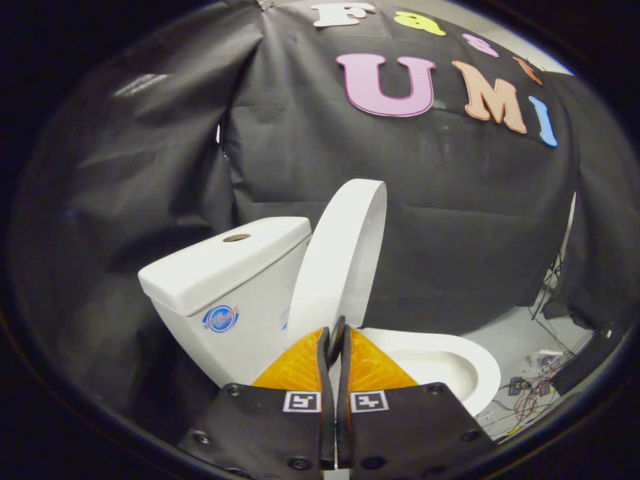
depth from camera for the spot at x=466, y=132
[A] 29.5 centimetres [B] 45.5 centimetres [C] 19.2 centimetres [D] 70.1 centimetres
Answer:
B
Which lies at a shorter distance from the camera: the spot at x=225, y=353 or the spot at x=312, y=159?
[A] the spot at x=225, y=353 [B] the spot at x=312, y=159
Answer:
A
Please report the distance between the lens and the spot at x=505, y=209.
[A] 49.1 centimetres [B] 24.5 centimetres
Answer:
A
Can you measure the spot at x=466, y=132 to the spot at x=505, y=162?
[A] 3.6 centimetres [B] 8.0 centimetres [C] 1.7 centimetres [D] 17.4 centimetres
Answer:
D
